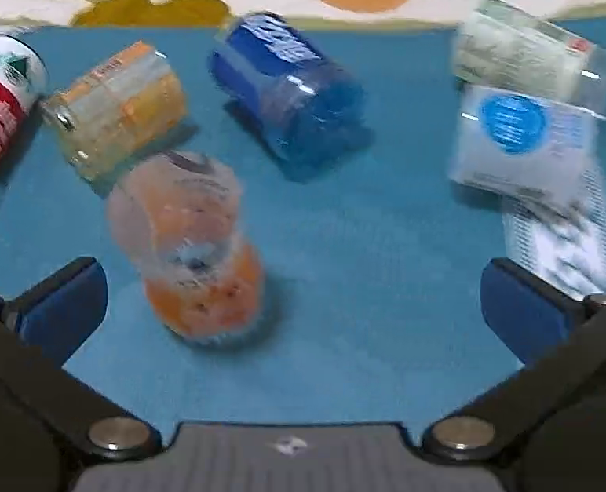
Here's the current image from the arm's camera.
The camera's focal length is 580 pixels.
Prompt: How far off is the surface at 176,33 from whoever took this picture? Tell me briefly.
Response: The surface at 176,33 sits about 17.5 inches away.

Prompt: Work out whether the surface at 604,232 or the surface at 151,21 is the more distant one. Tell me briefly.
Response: The farther one is the surface at 151,21.

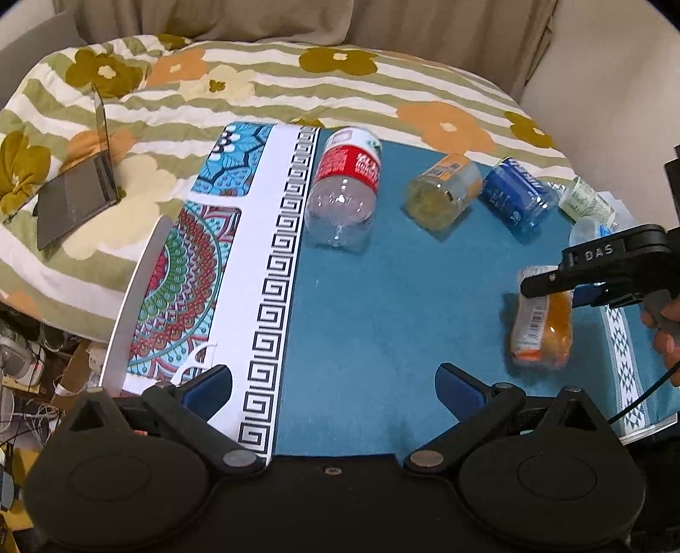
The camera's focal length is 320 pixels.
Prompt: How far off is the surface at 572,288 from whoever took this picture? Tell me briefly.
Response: The surface at 572,288 sits about 7.1 inches away.

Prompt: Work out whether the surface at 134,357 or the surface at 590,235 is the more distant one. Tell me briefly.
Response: The farther one is the surface at 590,235.

